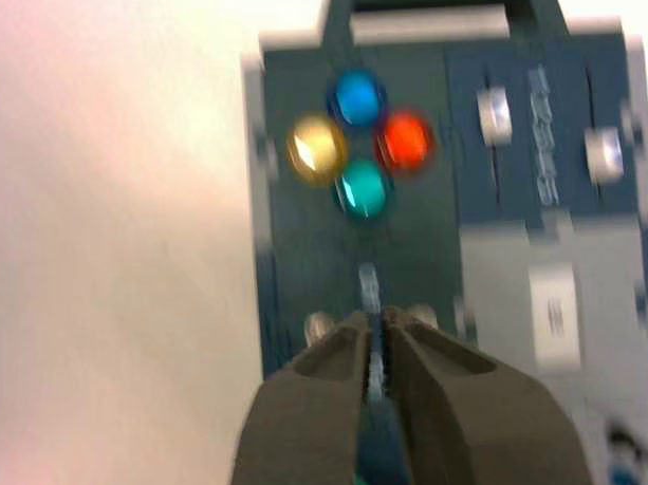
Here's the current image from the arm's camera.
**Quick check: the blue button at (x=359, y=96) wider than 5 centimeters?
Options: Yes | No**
No

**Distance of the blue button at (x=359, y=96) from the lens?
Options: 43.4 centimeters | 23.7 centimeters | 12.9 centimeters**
23.7 centimeters

